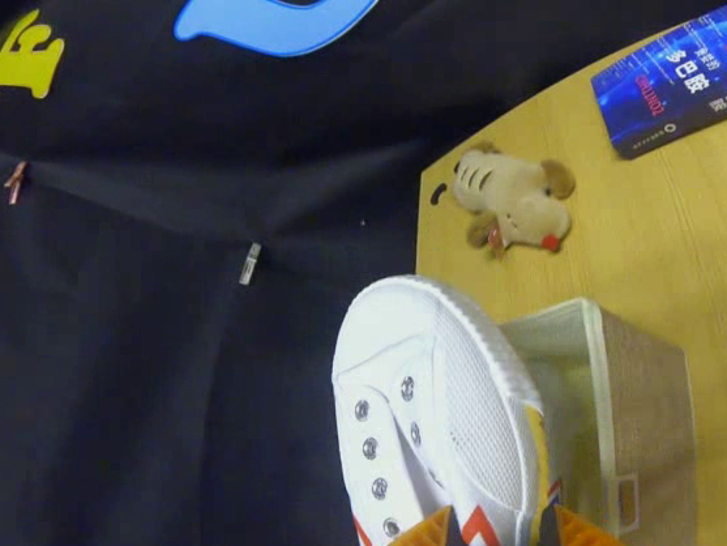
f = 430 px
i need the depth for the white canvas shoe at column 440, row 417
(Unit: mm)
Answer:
~131 mm
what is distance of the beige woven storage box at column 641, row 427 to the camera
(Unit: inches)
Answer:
~7.8 in
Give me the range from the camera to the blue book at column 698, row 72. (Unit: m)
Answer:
~0.309 m
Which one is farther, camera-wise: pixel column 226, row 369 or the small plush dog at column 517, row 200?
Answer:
pixel column 226, row 369
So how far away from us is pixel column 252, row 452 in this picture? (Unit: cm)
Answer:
~80.2 cm
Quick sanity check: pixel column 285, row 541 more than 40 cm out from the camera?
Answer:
yep
